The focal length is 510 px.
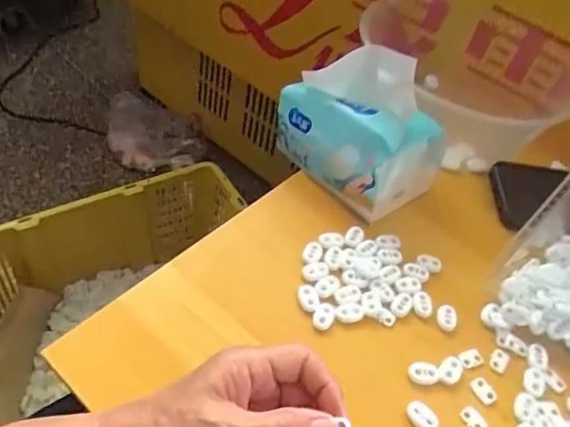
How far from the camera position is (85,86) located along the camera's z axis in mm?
1239

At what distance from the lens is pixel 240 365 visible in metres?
0.282

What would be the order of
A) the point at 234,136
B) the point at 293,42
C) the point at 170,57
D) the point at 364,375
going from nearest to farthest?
the point at 364,375 → the point at 293,42 → the point at 170,57 → the point at 234,136

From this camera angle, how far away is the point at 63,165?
3.825 feet

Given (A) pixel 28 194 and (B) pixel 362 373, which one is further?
(A) pixel 28 194

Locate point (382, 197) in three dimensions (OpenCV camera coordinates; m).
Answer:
(0.086, -0.014, 0.448)

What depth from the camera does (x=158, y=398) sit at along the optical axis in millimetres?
278

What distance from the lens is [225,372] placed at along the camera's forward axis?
278 mm

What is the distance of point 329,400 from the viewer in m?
0.285

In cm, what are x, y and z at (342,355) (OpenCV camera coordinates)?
(4.2, 10.4, 37.1)

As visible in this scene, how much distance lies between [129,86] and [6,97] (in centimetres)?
28.8

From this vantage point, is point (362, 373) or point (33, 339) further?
point (33, 339)

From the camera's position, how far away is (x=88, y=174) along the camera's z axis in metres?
1.164

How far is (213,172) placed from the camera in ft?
2.865

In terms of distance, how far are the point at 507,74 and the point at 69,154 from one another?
3.166 feet

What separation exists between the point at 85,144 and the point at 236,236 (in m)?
0.928

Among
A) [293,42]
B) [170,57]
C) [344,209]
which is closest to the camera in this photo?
[344,209]

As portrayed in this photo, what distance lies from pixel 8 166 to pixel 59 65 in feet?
0.988

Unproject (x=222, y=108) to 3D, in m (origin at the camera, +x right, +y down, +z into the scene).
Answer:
(-0.139, -0.234, 1.125)

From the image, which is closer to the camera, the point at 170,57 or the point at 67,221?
the point at 67,221

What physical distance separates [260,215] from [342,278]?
0.087 meters

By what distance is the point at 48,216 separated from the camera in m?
0.768
